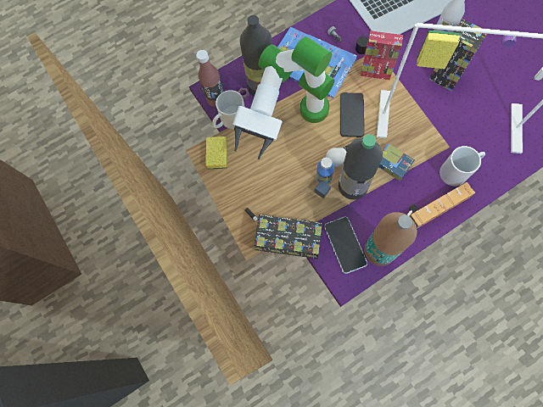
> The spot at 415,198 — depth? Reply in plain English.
1.32 m.
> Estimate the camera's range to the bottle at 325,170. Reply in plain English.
Its depth is about 1.27 m.
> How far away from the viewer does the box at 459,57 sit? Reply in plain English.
The box at 459,57 sits about 1.28 m away.
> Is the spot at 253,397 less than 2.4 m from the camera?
yes
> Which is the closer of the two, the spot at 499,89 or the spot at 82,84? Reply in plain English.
The spot at 499,89, by the look of it.
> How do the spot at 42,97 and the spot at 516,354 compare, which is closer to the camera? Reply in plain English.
Should be the spot at 516,354.
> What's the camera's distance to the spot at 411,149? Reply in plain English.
The camera is 1.37 m from the spot at 411,149.
